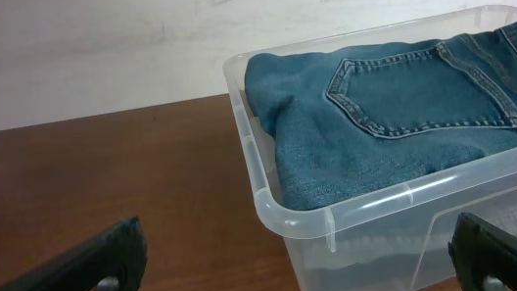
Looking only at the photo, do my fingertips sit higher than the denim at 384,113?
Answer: No.
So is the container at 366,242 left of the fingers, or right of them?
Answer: Right.
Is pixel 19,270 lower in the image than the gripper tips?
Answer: Yes.
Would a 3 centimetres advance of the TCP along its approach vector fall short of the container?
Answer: Yes.
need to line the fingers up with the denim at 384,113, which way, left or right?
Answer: Right.
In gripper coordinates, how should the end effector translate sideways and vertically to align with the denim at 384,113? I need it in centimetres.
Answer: Right by 7.3 centimetres, then down by 4.7 centimetres.
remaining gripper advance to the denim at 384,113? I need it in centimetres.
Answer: Approximately 18.4 centimetres.
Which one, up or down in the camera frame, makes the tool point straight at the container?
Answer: Down.
